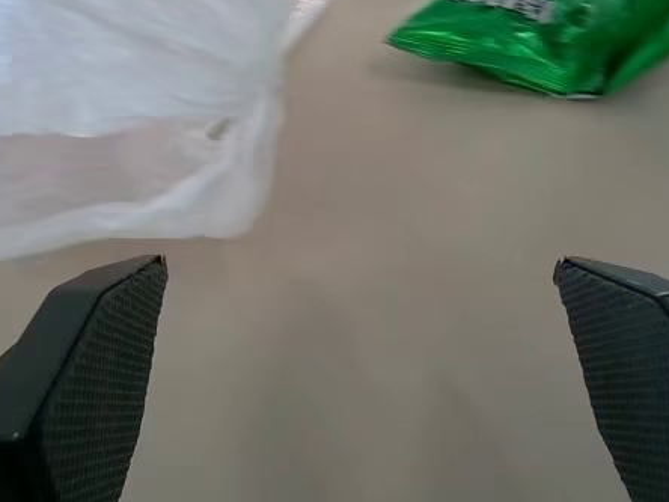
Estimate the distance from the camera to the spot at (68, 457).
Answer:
around 6.2 cm
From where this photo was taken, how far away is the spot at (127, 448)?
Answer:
around 8.1 cm
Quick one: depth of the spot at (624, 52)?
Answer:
around 21.8 cm
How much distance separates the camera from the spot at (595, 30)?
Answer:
around 21.8 cm
